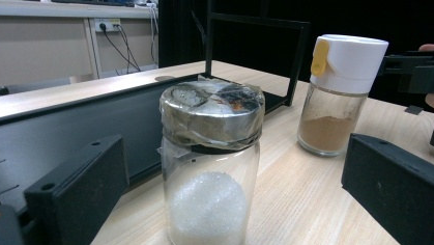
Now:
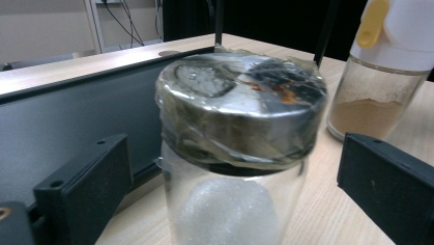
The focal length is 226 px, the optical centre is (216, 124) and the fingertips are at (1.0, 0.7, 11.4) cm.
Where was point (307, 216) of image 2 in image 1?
[274, 207]
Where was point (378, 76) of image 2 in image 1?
[332, 98]
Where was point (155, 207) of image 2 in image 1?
[153, 201]
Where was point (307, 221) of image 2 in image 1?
[274, 211]
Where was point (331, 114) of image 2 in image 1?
[300, 129]
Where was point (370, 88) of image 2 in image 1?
[329, 108]
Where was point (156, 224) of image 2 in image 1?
[154, 213]
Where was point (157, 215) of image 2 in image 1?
[155, 206]
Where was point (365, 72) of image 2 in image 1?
[322, 94]
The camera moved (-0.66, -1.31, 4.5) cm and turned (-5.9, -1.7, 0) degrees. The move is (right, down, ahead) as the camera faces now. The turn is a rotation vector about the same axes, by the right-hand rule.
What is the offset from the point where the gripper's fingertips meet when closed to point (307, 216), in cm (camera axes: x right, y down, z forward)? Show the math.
Match in image 1: (274, 207)
Lens distortion: small
Without the rotation = (274, 207) rotated by (5.9, 1.7, 0) degrees = (279, 182)
Parallax in y = 182 − 216 = -34 px
Pixels from centre = 182 − 124 = 58 px
Depth = (focal length × move down − pixels from centre × move ahead) / parallax = (226 × (-1.31) − 58 × 4.5) / (-34) = (-296.06 − 261) / (-34) = -557.06 / (-34) = 16.4 cm
Right of the camera = (x − centre x) × depth / focal length = (307 − 216) × 16.4 / 226 = 6.6 cm
Down from the camera = (y − centre y) × depth / focal length = (216 − 124) × 16.4 / 226 = 6.7 cm
From the fingertips = (right, down, depth) − fingertips = (6.6, 6.7, 16.4) − (1.0, 0.7, 11.4) = (5.6, 6.0, 5.0) cm
If I closed now, would that point be between the fingertips? no
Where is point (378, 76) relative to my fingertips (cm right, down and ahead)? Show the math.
Match in image 1: (332, 98)
Lens distortion: small
Without the rotation = (332, 98) rotated by (5.9, 1.7, 0) degrees = (343, 73)
Parallax in x = 343 − 378 = -35 px
Pixels from centre = 343 − 216 = 127 px
Depth = (focal length × move right − pixels from centre × move ahead) / parallax = (226 × (-0.66) − 127 × 4.5) / (-35) = (-149.16 − 571.5) / (-35) = -720.66 / (-35) = 20.6 cm
Right of the camera ≈ 14.9 cm
Down from the camera ≈ -4.5 cm
From the fingertips = (right, down, depth) − fingertips = (14.9, -4.5, 20.6) − (1.0, 0.7, 11.4) = (13.9, -5.2, 9.2) cm
If I closed now, would that point be between the fingertips? no
